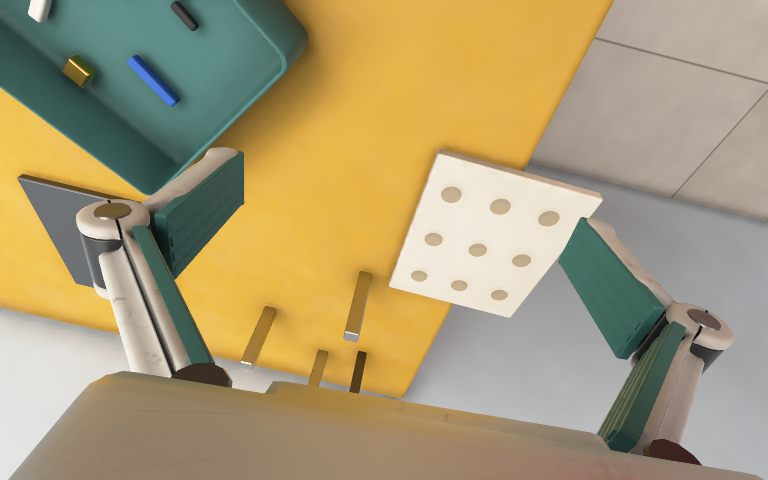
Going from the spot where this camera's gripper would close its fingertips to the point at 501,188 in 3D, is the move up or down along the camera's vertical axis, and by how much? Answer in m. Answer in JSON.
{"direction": "up", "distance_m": 0.026}

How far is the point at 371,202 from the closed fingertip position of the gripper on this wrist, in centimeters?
16.9

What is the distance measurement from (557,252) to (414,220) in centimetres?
12.5

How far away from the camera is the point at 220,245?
40.3 cm

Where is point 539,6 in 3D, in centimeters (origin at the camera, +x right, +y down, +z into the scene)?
(8.9, -13.4, 22.5)

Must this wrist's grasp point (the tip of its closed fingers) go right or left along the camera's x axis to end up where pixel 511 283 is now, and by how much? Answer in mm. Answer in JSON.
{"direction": "right", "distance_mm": 108}

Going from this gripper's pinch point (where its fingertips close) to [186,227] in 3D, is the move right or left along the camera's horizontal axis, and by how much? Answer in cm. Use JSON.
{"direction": "left", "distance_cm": 7.4}

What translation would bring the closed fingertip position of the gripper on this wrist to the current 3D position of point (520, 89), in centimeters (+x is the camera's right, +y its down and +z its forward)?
(7.8, -8.5, 8.6)

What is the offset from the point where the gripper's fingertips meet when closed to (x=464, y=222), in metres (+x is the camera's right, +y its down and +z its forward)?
(0.056, -0.001, 0.154)

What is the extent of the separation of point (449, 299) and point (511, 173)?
0.506 feet

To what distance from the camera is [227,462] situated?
4.3 centimetres

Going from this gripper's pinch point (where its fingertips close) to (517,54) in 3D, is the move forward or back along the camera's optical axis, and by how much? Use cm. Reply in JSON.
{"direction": "forward", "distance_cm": 7.2}

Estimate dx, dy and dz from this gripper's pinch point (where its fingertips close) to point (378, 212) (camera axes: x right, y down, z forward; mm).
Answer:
(-16, -10, 173)

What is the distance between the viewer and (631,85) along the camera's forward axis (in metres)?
0.987

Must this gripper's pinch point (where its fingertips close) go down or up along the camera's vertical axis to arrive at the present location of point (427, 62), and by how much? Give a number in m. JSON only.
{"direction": "up", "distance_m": 0.101}

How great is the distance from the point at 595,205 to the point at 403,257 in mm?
163

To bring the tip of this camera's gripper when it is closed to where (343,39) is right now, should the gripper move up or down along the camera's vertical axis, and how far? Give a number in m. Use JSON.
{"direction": "up", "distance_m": 0.115}

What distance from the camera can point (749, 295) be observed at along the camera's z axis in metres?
0.916

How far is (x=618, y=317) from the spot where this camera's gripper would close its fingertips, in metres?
0.088

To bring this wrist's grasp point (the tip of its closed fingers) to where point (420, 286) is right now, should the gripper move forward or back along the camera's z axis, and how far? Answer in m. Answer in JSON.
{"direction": "forward", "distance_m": 0.216}
